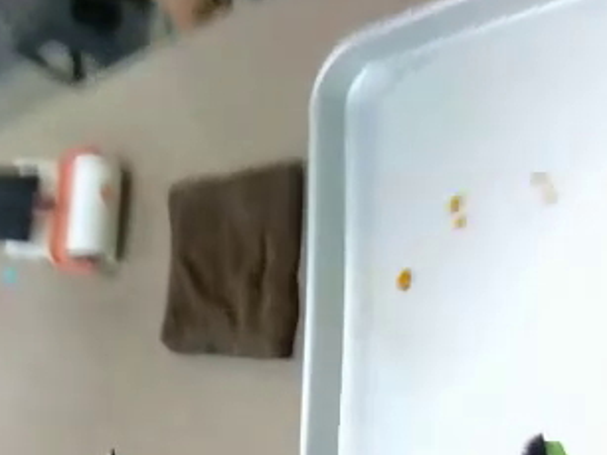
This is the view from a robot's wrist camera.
Looking through the camera, point column 275, row 390 is about 0.549 meters away.
Of point column 350, row 305 and point column 218, row 232, the one farther from the camera is point column 218, row 232.
The tray at pixel column 339, row 97 is at a depth of 0.564 meters.
How much farther point column 111, row 335 is than point column 519, row 325 from the camera: 0.277 meters.
Point column 487, row 382 sits 0.437 meters from the camera.
The z-distance from the camera to point column 420, row 442 is 0.458 meters.
The Euclidean distance from the tray at pixel column 339, row 97 to point column 519, row 325 measures 0.233 meters.
